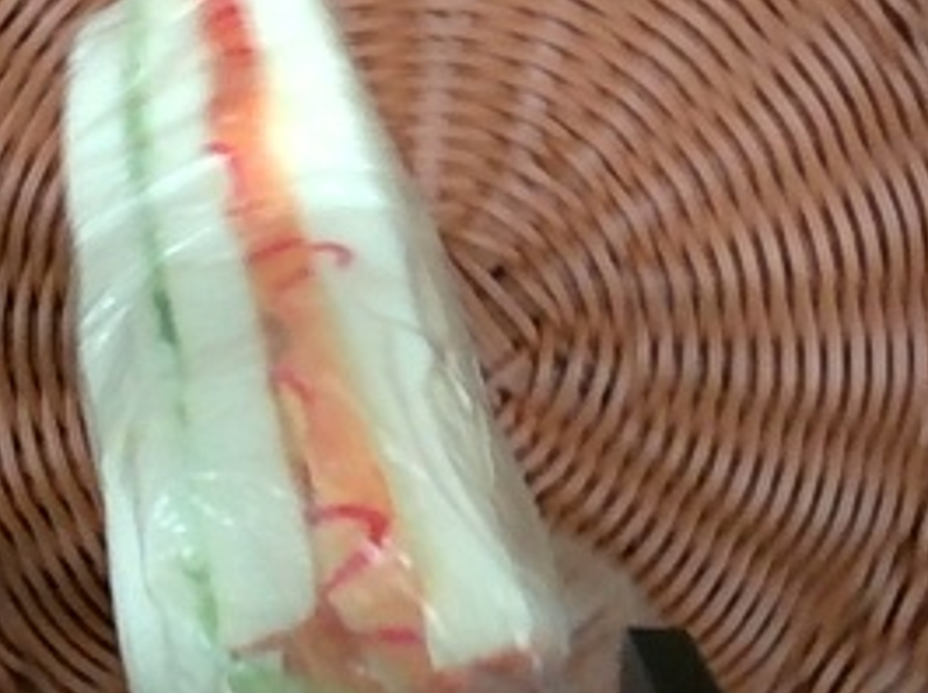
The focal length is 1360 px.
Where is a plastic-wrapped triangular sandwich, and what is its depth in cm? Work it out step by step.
Location: (267, 404)
Edge pixels: (98, 477), (458, 296)
Span in the image = sqrt((458 - 98)^2 + (477 - 296)^2) = 403 px
True span: about 5.5 cm
Depth = focal length * true span / span in the image = 1360 * 5.5 / 403 = 18.6 cm
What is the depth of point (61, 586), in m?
0.27
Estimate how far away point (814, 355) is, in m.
0.26
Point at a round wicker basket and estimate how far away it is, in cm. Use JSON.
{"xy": [884, 57], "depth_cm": 25.7}
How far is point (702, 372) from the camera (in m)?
0.27
